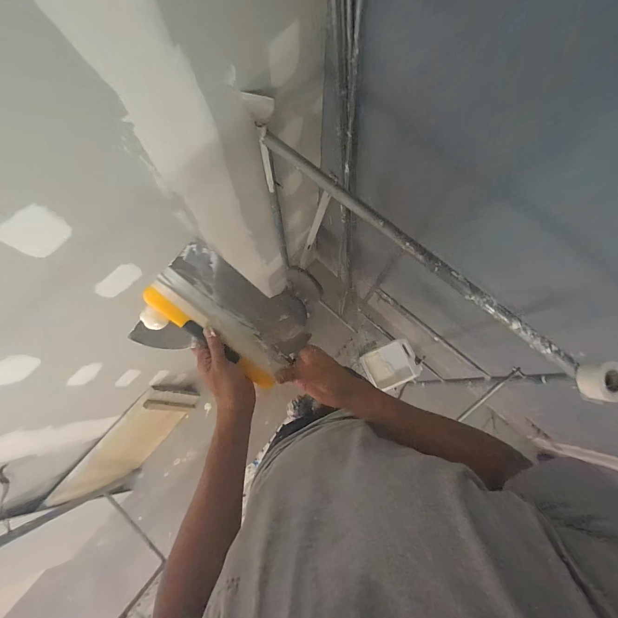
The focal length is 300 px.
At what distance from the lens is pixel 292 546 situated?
26.7 cm

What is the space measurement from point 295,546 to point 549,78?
119.0 cm

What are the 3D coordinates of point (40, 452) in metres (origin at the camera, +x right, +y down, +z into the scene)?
(-1.153, 0.618, 1.271)

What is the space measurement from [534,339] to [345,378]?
584mm

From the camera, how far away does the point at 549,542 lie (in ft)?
0.661

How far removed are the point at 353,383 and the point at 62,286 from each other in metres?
1.172

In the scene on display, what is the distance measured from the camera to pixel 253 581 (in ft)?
0.811

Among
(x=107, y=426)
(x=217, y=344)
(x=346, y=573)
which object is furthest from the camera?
(x=107, y=426)

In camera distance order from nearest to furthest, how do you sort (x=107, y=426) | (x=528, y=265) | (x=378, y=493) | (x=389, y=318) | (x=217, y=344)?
(x=378, y=493), (x=217, y=344), (x=528, y=265), (x=107, y=426), (x=389, y=318)

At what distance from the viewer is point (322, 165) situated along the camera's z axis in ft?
4.428

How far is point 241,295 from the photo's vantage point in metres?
0.476

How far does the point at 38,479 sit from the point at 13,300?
865 mm

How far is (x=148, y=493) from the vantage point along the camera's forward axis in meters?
1.860

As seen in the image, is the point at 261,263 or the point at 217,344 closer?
the point at 217,344

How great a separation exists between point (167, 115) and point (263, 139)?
0.997 ft

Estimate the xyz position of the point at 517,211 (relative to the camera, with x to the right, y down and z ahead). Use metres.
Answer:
(0.729, -0.340, 1.034)

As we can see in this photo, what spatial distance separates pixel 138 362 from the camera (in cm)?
150.6

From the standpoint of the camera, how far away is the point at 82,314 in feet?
3.925

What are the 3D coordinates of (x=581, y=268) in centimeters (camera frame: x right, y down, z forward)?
(81.4, -12.1, 88.2)

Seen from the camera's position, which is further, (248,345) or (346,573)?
(248,345)

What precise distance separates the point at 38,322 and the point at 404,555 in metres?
1.361

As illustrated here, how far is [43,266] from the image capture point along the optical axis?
3.372 ft

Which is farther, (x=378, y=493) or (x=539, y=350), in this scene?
(x=539, y=350)
